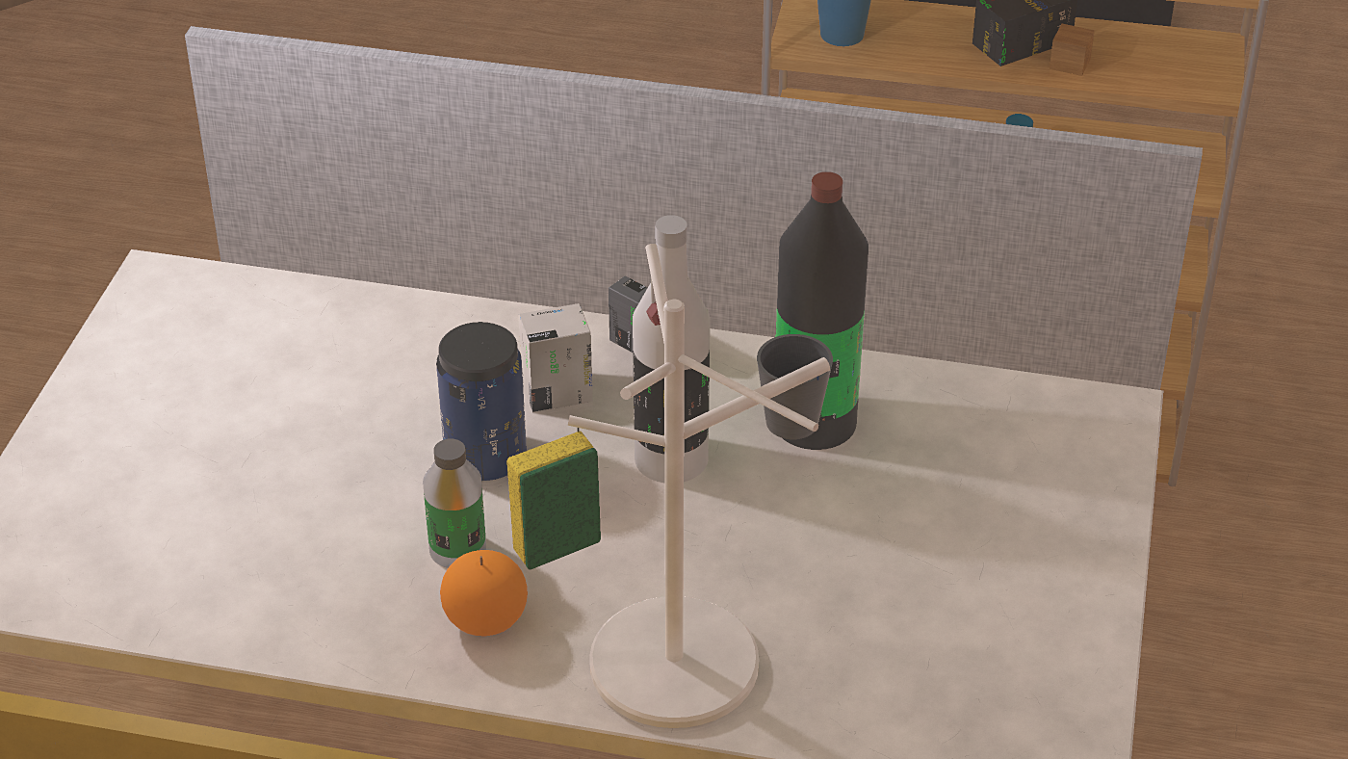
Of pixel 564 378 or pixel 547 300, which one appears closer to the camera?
pixel 564 378

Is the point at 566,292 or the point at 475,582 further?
the point at 566,292

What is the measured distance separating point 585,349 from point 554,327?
4.0cm

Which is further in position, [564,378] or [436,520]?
[564,378]

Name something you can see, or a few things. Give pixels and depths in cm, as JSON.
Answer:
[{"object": "box", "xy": [556, 357], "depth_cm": 243.8}, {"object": "jar", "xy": [482, 395], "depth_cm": 231.7}]

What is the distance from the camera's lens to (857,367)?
2392 mm

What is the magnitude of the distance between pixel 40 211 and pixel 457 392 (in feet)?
7.01

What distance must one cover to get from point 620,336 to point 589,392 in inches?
3.79

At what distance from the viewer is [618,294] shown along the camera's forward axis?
2.51 metres

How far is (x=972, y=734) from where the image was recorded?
214.6 cm

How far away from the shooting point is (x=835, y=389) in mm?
2385

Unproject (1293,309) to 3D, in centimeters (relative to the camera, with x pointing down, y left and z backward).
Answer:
(-11.9, -105.5, -401.0)

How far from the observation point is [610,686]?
2172 millimetres

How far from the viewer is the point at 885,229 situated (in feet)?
9.04

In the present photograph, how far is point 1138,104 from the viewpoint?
3.25 meters

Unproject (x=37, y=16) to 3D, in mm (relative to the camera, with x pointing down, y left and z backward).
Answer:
(-725, 1274, -4710)

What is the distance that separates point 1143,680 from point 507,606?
1457 millimetres

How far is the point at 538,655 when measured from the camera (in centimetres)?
221.9
